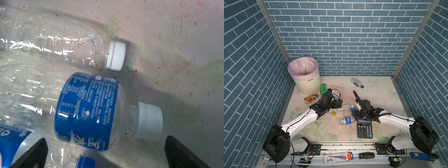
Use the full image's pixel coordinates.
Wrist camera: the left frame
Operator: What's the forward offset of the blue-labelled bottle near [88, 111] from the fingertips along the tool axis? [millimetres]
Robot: About 9 millimetres.
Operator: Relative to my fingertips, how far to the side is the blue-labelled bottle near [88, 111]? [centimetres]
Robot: 1 centimetre to the left.
